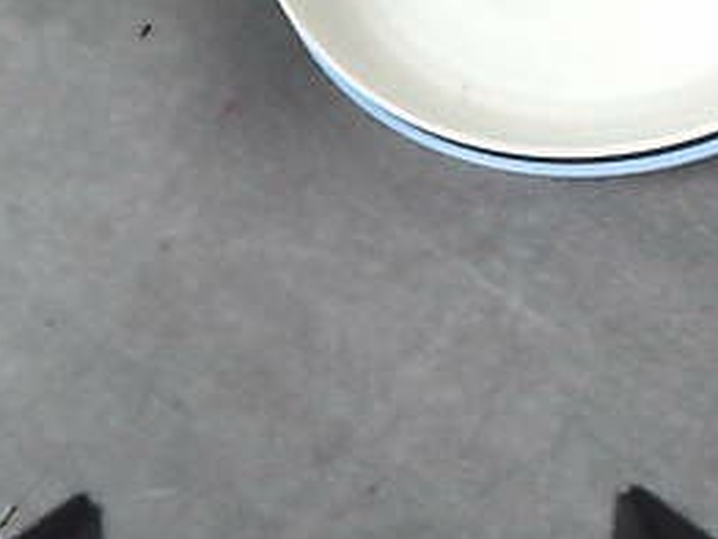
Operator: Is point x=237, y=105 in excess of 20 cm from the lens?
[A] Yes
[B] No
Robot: [A] Yes
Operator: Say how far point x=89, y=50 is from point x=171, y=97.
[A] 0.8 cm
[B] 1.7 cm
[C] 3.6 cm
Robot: [C] 3.6 cm
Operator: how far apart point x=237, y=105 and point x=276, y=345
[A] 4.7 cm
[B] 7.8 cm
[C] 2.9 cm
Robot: [B] 7.8 cm
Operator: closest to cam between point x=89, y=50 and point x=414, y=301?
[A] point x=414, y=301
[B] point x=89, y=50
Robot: [A] point x=414, y=301
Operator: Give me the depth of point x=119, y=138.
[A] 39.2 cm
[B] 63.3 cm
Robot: [A] 39.2 cm
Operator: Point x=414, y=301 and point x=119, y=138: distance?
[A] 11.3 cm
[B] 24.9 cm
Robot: [A] 11.3 cm
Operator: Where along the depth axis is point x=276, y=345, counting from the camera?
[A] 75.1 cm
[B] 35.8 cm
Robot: [B] 35.8 cm
